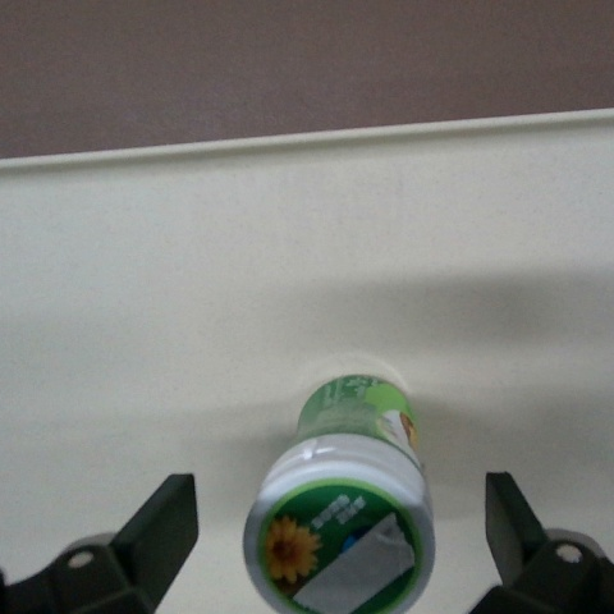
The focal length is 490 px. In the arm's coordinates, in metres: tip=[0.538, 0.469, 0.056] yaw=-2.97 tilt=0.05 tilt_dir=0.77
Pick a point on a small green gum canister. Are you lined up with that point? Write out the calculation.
Small green gum canister: pixel (338, 534)
Spot straight below the gripper: (343, 477)
Offset right in the picture ≈ 0.001 m
Offset up in the picture ≈ -0.005 m
Picture right, in the arm's axes = (cos(yaw), sin(yaw)) = (cos(-2.97), sin(-2.97)) = (-0.985, -0.171)
Picture up, in the arm's axes = (-sin(yaw), cos(yaw)) = (0.171, -0.985)
Move = offset right · picture right + offset up · picture up = 0.001 · (-0.985, -0.171) + (-0.005) · (0.171, -0.985) = (-0.002, 0.005) m
New position = tip + move = (0.538, 0.469) + (-0.002, 0.005) = (0.536, 0.474) m
Length of the move = √((-0.002)² + 0.005²) = 0.005 m
Lined up (within 0.02 m)? 0.005 < 0.02, so yes
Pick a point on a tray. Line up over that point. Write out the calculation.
Tray: pixel (560, 278)
Spot straight below the gripper: (343, 477)
Offset right in the picture ≈ 0.087 m
Offset up in the picture ≈ 0.055 m
Picture right, in the arm's axes = (cos(yaw), sin(yaw)) = (cos(-2.97), sin(-2.97)) = (-0.985, -0.171)
Picture up, in the arm's axes = (-sin(yaw), cos(yaw)) = (0.171, -0.985)
Move = offset right · picture right + offset up · picture up = 0.087 · (-0.985, -0.171) + 0.055 · (0.171, -0.985) = (-0.076, -0.069) m
New position = tip + move = (0.538, 0.469) + (-0.076, -0.069) = (0.462, 0.400) m
Length of the move = √((-0.076)² + (-0.069)²) = 0.103 m
Lined up before the move (within 0.02 m)? 0.103 ≥ 0.02, so no
